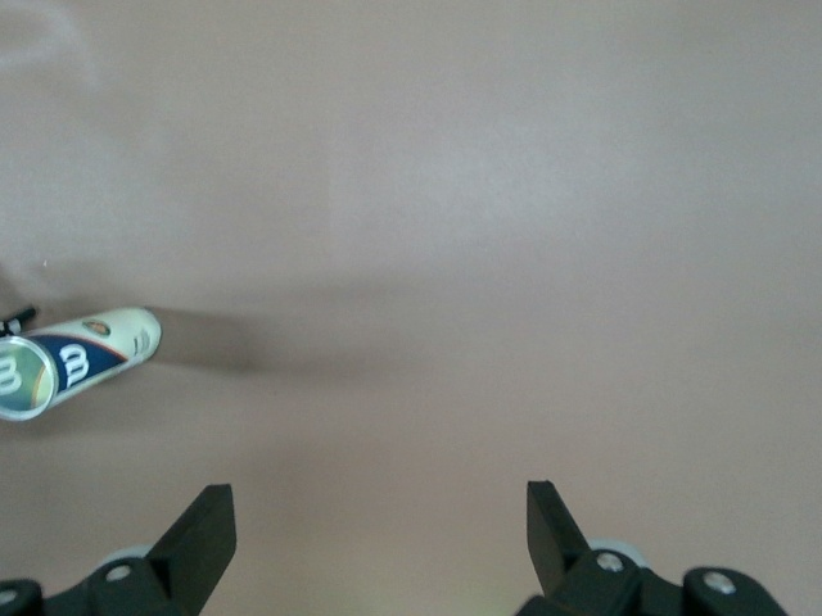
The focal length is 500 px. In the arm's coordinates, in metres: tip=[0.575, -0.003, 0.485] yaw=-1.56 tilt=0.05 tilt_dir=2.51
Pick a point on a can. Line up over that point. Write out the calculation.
Can: pixel (53, 362)
Where the gripper would land: (412, 298)
Offset right in the picture ≈ -0.325 m
Offset up in the picture ≈ -0.028 m
Picture right, in the arm's axes = (cos(yaw), sin(yaw)) = (cos(-1.56), sin(-1.56)) = (0.011, -1.000)
Picture up, in the arm's axes = (-sin(yaw), cos(yaw)) = (1.000, 0.011)
Move = offset right × picture right + offset up × picture up = -0.325 × (0.011, -1.000) + (-0.028) × (1.000, 0.011) = (-0.032, 0.325) m
Goal = tip + move = (0.575, -0.003) + (-0.032, 0.325) = (0.543, 0.322) m
Length of the move = √((-0.032)² + 0.325²) = 0.327 m
Lined up already (within 0.02 m)? 0.327 ≥ 0.02, so no
